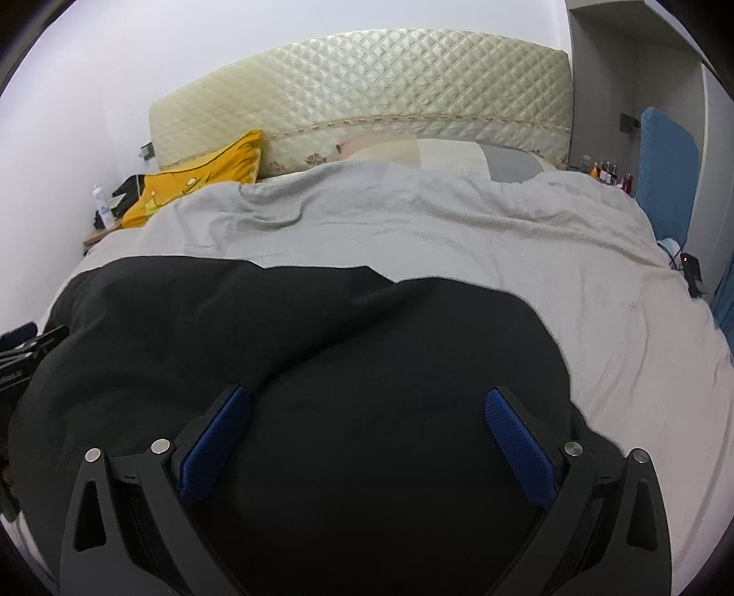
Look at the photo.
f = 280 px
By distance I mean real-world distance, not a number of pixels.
Straight-line distance, the spot at (197,455) to the spot at (545,315)? Tell me briefly.
approx 344 mm
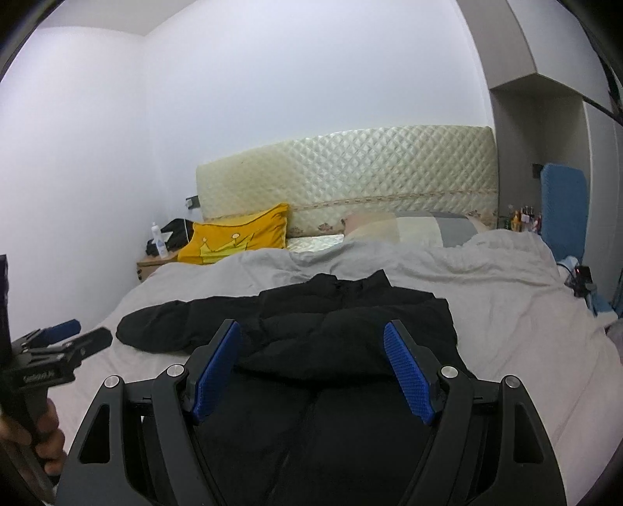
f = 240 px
Straight-line distance, the spot at (292,397) to the spot at (361,336)? Tell me briefly.
approx 151 mm
